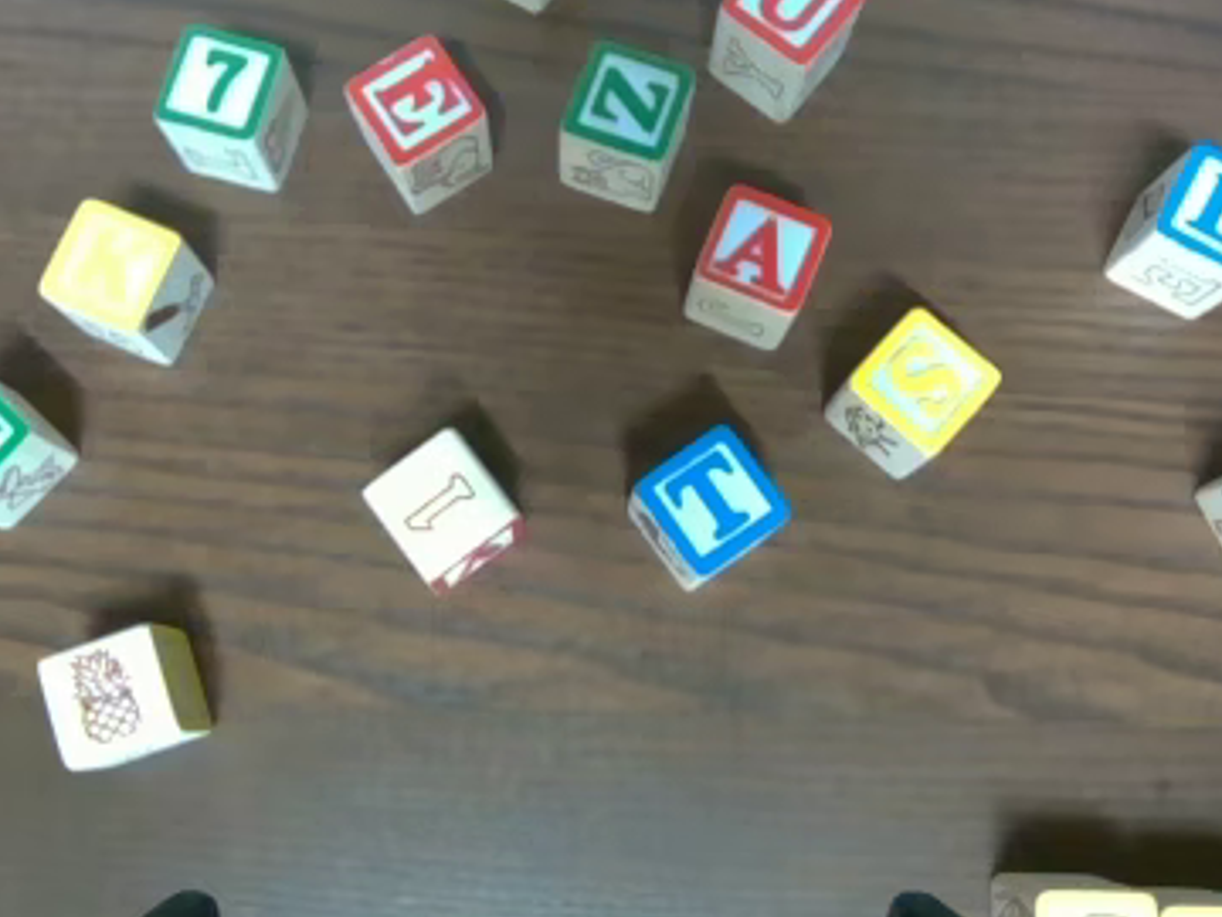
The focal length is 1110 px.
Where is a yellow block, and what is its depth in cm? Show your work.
Location: (928, 378)
Endpoints: (884, 345), (968, 418)
Span in the image = √((968 - 884)² + (418 - 345)²) = 111 px
Physical span ≈ 2.9 cm
Depth = focal length · physical span / span in the image = 1110 · 2.9 / 111 = 29.0 cm
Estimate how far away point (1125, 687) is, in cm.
30.6
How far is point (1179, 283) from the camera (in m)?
0.307
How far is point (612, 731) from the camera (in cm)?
30.7
